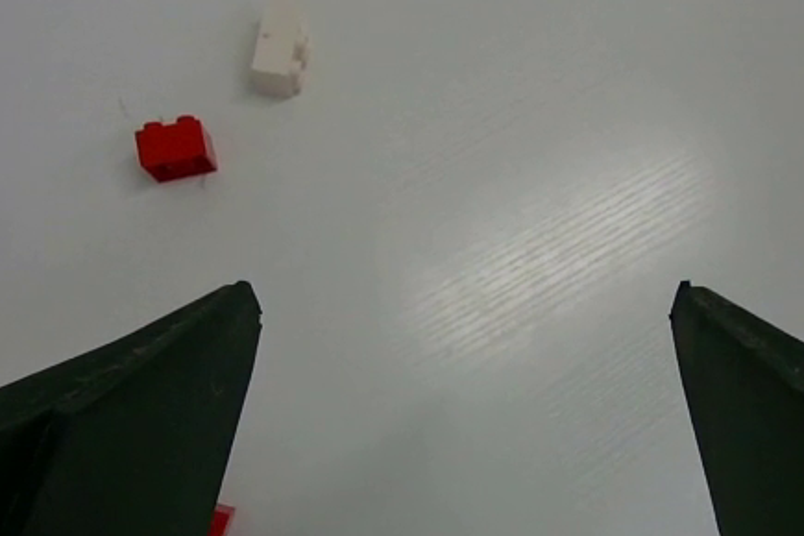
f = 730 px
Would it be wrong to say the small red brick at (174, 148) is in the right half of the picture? yes
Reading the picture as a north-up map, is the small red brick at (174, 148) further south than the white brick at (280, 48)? yes
